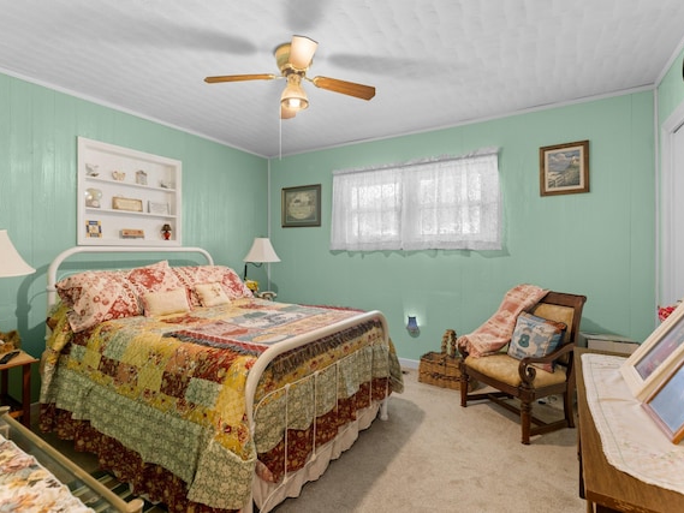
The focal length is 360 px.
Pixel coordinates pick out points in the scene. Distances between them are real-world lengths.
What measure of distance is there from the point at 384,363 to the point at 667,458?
2012mm

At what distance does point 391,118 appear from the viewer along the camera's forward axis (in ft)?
12.6

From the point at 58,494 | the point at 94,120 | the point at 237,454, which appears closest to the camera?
the point at 58,494

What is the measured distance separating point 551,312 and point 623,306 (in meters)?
0.80

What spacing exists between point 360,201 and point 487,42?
2.37m

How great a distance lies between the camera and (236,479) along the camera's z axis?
5.00ft

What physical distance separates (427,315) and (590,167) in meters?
2.15

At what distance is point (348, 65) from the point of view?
273 centimetres

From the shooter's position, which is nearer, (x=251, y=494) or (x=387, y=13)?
(x=251, y=494)

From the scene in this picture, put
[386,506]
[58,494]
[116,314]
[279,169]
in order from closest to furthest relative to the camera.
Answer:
[58,494]
[386,506]
[116,314]
[279,169]

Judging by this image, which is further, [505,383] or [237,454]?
[505,383]

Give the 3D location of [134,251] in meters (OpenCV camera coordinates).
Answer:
(-2.12, -0.05, 3.60)

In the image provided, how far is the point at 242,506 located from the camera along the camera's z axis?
1.53 metres

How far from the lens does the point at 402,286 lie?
4334mm

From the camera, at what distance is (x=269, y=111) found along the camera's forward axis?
11.8 ft

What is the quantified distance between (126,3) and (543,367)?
3.68 m

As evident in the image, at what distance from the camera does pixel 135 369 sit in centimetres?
205

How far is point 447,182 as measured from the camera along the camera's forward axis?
4.04 metres

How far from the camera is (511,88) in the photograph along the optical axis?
317 cm

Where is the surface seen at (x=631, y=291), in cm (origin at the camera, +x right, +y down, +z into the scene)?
(257, 31, 324)

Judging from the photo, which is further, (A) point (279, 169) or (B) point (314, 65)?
(A) point (279, 169)

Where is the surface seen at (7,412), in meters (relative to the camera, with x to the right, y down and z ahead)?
(-1.15, 0.54, 1.21)

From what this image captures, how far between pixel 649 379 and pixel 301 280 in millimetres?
4173
